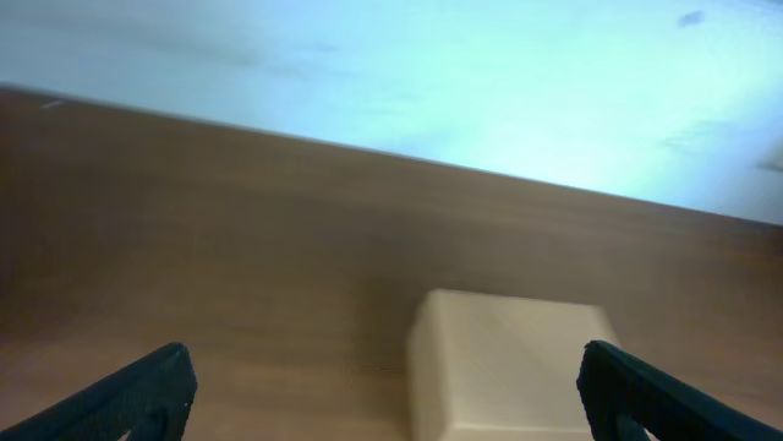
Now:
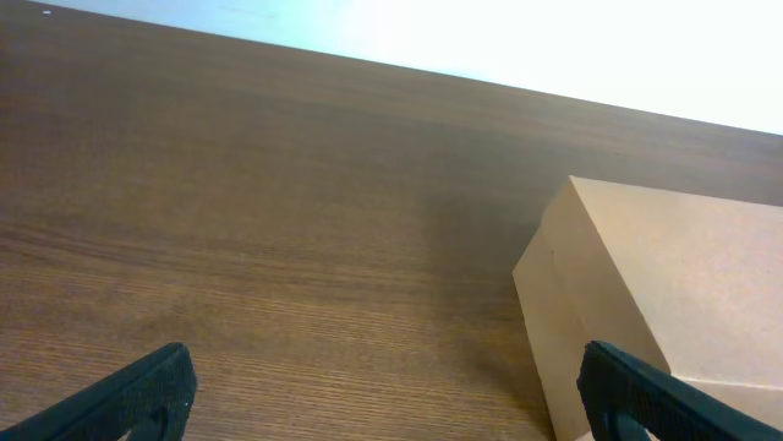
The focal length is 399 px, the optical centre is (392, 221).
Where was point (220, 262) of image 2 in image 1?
[210, 336]
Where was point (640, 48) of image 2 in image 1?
[535, 141]
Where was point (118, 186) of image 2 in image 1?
[134, 277]
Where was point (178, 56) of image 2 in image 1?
[168, 147]
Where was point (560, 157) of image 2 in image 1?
[464, 234]
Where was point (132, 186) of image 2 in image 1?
[144, 276]
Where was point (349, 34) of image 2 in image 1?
[308, 123]
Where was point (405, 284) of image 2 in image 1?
[334, 348]
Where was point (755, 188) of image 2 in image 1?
[608, 256]
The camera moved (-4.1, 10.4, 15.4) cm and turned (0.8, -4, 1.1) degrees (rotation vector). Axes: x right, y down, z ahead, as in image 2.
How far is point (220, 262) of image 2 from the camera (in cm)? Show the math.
Match in image 1: (210, 336)
Lens distortion: small
Corrected for the turn = (210, 336) rotated by (-0.8, 4, -1.1) degrees = (244, 342)
Disparity in y = 342 - 262 = 80 px
Pixels from centre = 342 - 221 = 121 px
Depth = (focal length × move down - pixels from centre × move ahead) / disparity = (399 × 10.4 - 121 × 15.4) / 80 = (4149.6 - 1863.4) / 80 = 2286.2 / 80 = 28.6 cm
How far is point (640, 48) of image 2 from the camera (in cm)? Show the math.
Match in image 1: (535, 141)
Lens distortion: small
Corrected for the turn = (535, 141) rotated by (-0.8, 4, -1.1) degrees = (565, 142)
Disparity in y = 142 - 48 = 94 px
Pixels from centre = 142 - 221 = -79 px
Depth = (focal length × move down - pixels from centre × move ahead) / disparity = (399 × 10.4 - (-79) × 15.4) / 94 = (4149.6 - (-1216.6)) / 94 = 5366.2 / 94 = 57.1 cm
